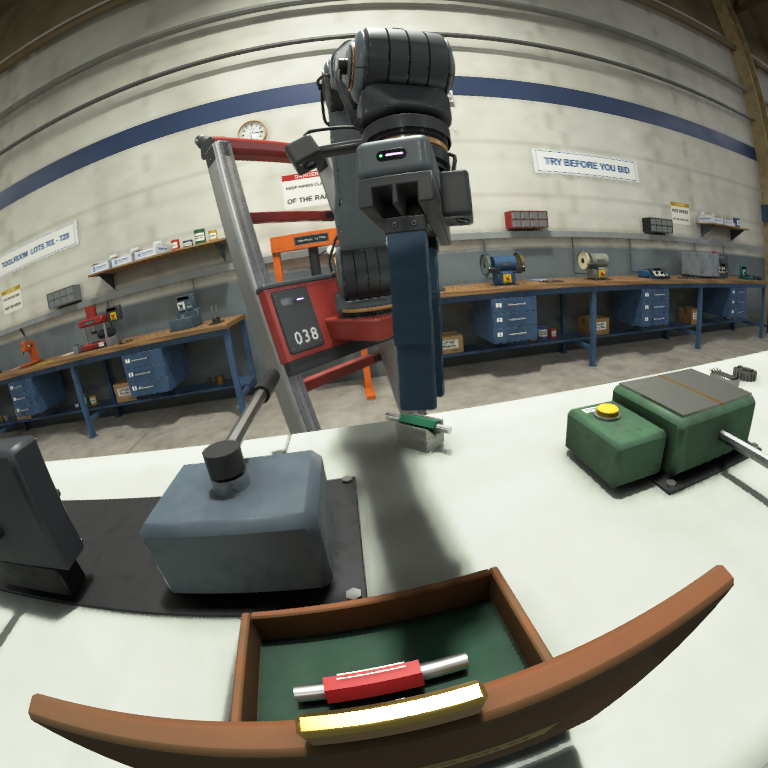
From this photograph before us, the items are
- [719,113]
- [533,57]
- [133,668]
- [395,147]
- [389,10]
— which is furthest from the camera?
[719,113]

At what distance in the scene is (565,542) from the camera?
358mm

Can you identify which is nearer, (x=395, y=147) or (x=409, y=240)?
(x=395, y=147)

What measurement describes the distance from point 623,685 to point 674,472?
16.31 inches

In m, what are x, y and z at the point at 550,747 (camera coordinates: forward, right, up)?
(0.159, 0.111, -0.241)

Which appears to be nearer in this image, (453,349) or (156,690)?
(156,690)

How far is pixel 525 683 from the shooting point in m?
0.068

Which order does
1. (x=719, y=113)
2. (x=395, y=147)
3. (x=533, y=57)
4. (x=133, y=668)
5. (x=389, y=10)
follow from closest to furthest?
1. (x=395, y=147)
2. (x=133, y=668)
3. (x=389, y=10)
4. (x=533, y=57)
5. (x=719, y=113)

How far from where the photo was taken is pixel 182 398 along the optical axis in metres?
3.879

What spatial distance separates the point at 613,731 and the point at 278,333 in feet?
2.680

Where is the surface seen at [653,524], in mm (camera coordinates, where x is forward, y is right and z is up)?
(345, 304, -159)

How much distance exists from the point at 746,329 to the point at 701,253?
2333 millimetres

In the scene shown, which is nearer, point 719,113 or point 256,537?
point 256,537

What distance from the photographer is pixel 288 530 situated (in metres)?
0.304

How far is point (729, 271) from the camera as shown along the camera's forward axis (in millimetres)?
4164

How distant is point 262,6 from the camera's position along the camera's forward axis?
255.2 centimetres

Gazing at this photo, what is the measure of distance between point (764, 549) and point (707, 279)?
16.325 feet

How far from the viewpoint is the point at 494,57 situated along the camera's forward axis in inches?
122.66

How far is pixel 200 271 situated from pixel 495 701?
13.307ft

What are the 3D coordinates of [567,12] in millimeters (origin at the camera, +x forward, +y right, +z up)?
(2906, 2336, 4729)

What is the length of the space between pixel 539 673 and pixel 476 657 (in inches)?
8.87

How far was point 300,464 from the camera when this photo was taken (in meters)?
0.395

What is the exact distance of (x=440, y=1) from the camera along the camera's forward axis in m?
2.834
